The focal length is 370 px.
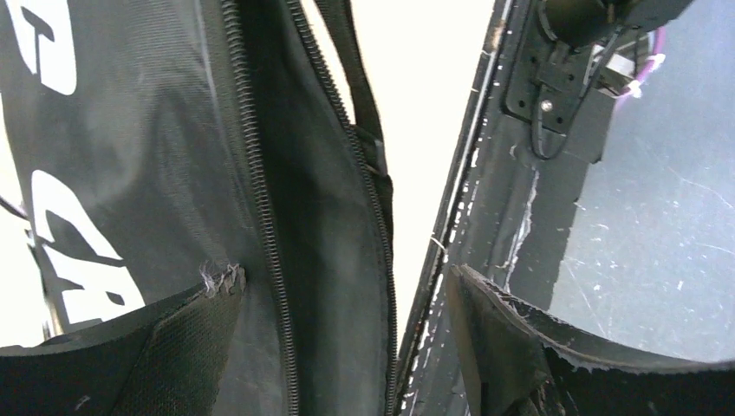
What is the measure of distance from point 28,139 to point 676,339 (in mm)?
532

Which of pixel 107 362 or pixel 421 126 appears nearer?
pixel 107 362

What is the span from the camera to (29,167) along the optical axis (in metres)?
0.168

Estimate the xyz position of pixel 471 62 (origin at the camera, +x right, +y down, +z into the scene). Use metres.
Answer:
(0.084, -0.127, 0.317)

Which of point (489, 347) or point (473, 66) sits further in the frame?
point (473, 66)

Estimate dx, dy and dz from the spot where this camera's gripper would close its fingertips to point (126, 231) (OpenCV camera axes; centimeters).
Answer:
(-9.5, -1.7, 0.6)

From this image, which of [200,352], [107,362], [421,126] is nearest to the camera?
[107,362]

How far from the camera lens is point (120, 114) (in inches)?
5.28

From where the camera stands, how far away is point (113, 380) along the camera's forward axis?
0.230 ft

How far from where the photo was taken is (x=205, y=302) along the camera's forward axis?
0.108 m

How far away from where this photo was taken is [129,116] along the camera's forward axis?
5.17 inches

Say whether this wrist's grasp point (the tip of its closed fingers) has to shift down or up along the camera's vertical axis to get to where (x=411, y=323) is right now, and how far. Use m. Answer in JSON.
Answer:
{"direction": "down", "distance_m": 0.069}

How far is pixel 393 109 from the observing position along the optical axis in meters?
0.300

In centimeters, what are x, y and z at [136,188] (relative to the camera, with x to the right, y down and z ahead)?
(-9.0, -0.9, 14.1)

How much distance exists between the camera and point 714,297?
383 millimetres

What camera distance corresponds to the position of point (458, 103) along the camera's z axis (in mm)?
316

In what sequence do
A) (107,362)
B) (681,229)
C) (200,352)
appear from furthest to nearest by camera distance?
(681,229), (200,352), (107,362)

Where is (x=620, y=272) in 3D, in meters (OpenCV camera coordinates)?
(0.238, 0.058, 0.355)

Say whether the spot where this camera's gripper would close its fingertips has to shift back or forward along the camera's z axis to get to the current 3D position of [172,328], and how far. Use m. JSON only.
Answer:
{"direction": "back", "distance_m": 0.058}

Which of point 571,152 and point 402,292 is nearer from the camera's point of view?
point 402,292

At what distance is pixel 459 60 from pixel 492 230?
148 millimetres

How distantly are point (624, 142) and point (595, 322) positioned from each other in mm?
173

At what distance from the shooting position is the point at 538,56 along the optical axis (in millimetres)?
323

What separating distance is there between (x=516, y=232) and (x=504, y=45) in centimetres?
16.4

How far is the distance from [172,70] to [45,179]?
102mm

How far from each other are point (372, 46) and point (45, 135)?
219 mm

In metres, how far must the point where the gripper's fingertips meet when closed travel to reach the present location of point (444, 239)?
0.180
